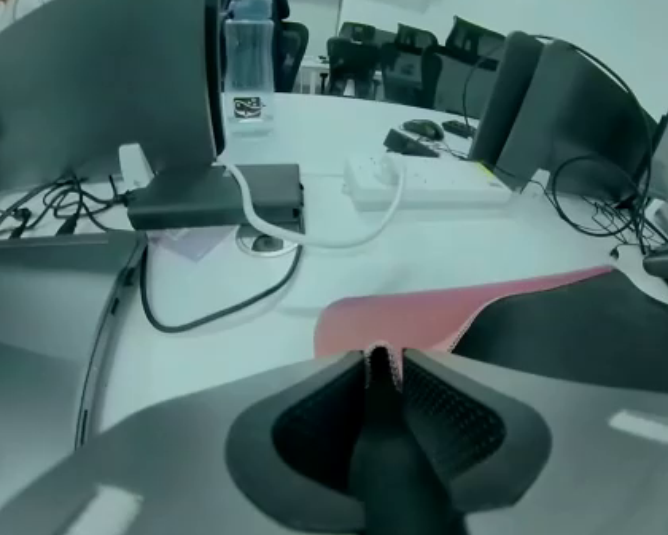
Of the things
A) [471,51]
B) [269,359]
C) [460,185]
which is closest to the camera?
[269,359]

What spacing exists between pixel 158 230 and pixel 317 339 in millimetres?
198

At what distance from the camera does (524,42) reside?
16.8cm

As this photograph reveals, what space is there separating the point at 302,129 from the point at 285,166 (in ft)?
0.75

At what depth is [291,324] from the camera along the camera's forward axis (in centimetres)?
17.4

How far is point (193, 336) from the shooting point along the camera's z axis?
0.16m

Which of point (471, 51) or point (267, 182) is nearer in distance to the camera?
point (267, 182)

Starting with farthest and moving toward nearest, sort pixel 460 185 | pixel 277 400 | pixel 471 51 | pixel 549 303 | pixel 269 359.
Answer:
pixel 471 51, pixel 460 185, pixel 549 303, pixel 269 359, pixel 277 400

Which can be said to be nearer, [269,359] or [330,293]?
[269,359]

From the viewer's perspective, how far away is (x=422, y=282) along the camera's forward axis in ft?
0.66

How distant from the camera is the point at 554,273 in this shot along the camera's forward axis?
21.0 centimetres

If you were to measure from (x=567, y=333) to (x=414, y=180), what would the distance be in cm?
23.4

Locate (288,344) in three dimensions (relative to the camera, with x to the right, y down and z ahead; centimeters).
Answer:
(-3.1, 5.3, 16.4)

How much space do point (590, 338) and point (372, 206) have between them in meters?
0.27

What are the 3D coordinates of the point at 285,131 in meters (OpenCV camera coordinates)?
(-0.103, -0.262, 0.426)

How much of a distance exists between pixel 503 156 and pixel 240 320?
0.39 metres

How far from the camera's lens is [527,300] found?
180 millimetres

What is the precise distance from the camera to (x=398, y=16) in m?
1.88

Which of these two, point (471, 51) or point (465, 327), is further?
point (471, 51)

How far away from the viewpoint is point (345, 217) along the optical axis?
25.7 cm

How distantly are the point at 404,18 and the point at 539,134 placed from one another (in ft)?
10.78

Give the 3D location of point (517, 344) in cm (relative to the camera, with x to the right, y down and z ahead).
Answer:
(14.1, 6.6, 15.3)

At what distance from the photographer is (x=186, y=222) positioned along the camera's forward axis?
22.4 centimetres
